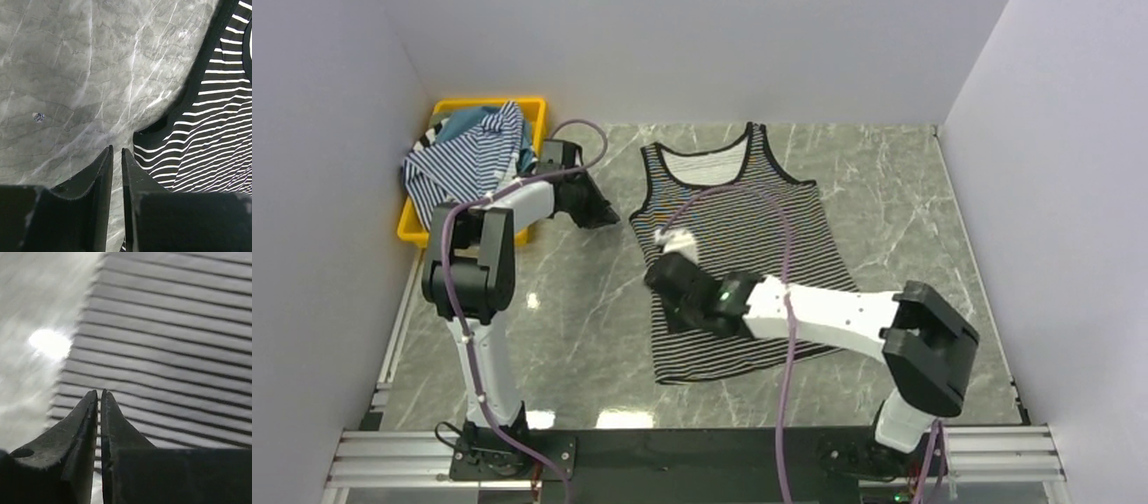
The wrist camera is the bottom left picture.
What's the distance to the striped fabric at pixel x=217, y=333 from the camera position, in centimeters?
approx. 21.2 centimeters

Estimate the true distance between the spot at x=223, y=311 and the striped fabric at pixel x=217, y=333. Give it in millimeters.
approx. 16 millimeters

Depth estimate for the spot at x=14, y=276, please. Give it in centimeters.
approx. 21.8 centimeters

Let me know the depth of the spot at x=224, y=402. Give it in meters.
approx. 0.224 meters

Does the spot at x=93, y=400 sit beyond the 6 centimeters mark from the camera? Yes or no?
yes

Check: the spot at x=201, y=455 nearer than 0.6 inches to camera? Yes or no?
no

